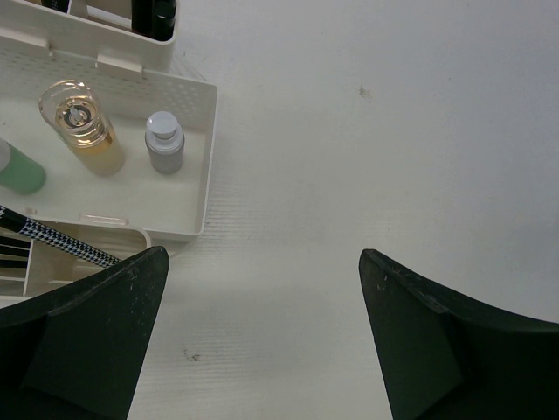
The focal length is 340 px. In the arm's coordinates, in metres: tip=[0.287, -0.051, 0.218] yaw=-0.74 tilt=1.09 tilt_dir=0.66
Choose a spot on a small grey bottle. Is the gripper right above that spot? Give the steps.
Small grey bottle: at (163, 133)
Going straight down, the gripper lands at: (209, 266)
Offset right in the image ≈ -0.048 m
Offset up in the image ≈ 0.088 m
Image right, in the arm's axes = (cos(yaw), sin(yaw)) = (cos(-0.74), sin(-0.74)) = (0.738, -0.674)
Image up, in the arm's axes = (-sin(yaw), cos(yaw)) = (0.674, 0.738)
Move = offset right · image right + offset up · image up = -0.048 · (0.738, -0.674) + 0.088 · (0.674, 0.738) = (0.024, 0.097) m
Goal = tip + move = (0.287, -0.051) + (0.024, 0.097) = (0.311, 0.046) m
Distance to move = √(0.024² + 0.097²) = 0.100 m
Lined up (within 0.02 m)? 0.100 ≥ 0.02, so no
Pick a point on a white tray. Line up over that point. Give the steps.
White tray: at (166, 205)
Going straight down, the gripper lands at: (209, 266)
Offset right in the image ≈ -0.044 m
Offset up in the image ≈ 0.059 m
Image right, in the arm's axes = (cos(yaw), sin(yaw)) = (cos(-0.74), sin(-0.74)) = (0.738, -0.674)
Image up, in the arm's axes = (-sin(yaw), cos(yaw)) = (0.674, 0.738)
Move = offset right · image right + offset up · image up = -0.044 · (0.738, -0.674) + 0.059 · (0.674, 0.738) = (0.007, 0.073) m
Goal = tip + move = (0.287, -0.051) + (0.007, 0.073) = (0.294, 0.022) m
Distance to move = √(0.007² + 0.073²) = 0.073 m
Lined up already (within 0.02 m)? 0.073 ≥ 0.02, so no
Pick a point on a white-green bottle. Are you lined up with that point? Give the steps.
White-green bottle: at (22, 175)
Going straight down, the gripper lands at: (209, 266)
Offset right in the image ≈ -0.152 m
Offset up in the image ≈ 0.066 m
Image right, in the arm's axes = (cos(yaw), sin(yaw)) = (cos(-0.74), sin(-0.74)) = (0.738, -0.674)
Image up, in the arm's axes = (-sin(yaw), cos(yaw)) = (0.674, 0.738)
Move = offset right · image right + offset up · image up = -0.152 · (0.738, -0.674) + 0.066 · (0.674, 0.738) = (-0.068, 0.151) m
Goal = tip + move = (0.287, -0.051) + (-0.068, 0.151) = (0.219, 0.100) m
Distance to move = √((-0.068)² + 0.151²) = 0.166 m
Lined up (within 0.02 m)? 0.166 ≥ 0.02, so no
